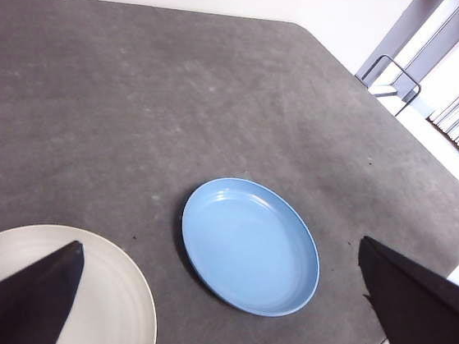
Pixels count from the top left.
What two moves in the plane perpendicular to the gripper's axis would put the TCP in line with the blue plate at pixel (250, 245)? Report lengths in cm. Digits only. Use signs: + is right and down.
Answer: (3.5, 21.1)
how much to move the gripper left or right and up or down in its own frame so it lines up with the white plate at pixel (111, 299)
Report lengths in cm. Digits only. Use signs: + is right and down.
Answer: (-11.6, 19.8)
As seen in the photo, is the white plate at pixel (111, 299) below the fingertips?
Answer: yes
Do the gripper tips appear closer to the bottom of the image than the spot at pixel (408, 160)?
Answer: yes
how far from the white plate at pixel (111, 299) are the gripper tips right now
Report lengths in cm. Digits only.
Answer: 30.8
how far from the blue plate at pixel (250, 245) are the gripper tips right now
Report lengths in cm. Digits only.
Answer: 38.6
